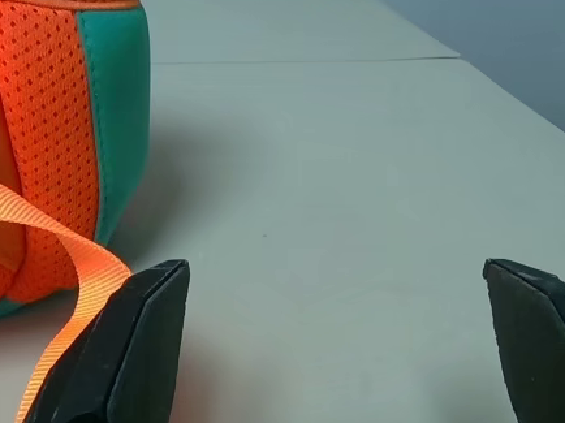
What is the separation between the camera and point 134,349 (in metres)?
0.087

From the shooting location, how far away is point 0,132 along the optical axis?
0.161m

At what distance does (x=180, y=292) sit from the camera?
0.119m

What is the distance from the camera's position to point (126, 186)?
195 mm

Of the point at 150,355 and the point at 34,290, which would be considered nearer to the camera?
the point at 150,355

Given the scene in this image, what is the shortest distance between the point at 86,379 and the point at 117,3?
0.433 ft

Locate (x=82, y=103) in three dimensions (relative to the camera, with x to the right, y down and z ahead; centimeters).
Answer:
(-6.4, -3.5, 16.9)

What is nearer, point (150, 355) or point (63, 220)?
point (150, 355)

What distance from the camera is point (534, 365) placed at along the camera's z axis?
9.8 centimetres

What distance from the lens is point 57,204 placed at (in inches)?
6.95

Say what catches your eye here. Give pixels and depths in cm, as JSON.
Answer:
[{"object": "loose strap", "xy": [87, 270], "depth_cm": 14.1}]

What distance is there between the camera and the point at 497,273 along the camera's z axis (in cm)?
11.9

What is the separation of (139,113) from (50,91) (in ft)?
0.114

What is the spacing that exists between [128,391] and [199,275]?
137 mm

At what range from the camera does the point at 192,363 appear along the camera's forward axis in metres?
0.180

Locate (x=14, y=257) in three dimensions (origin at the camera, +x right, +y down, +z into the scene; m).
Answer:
(-0.088, 0.015, 0.169)

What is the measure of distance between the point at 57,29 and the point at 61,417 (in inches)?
4.97
